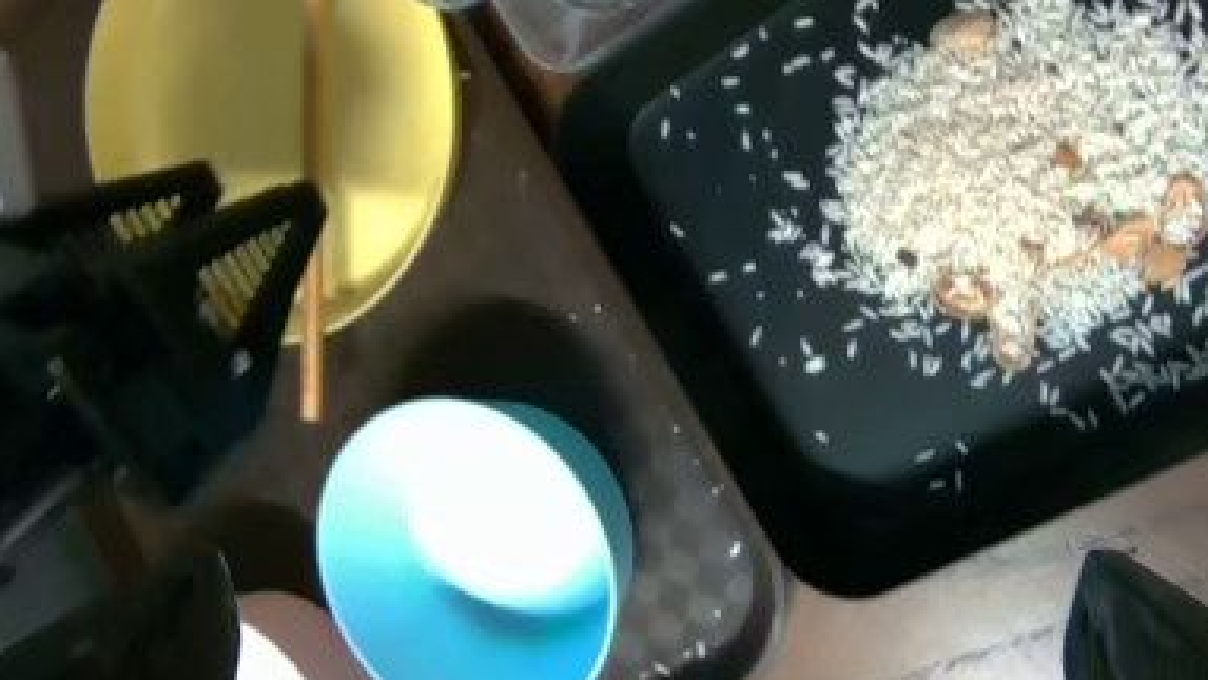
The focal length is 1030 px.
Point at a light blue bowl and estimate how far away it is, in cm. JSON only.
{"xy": [475, 469], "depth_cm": 39.8}
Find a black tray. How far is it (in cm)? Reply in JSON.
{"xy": [871, 517], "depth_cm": 34.7}
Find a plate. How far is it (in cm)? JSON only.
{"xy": [194, 64], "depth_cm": 43.5}
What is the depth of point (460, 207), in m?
0.396
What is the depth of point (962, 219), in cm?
32.1
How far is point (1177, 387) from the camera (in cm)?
30.6
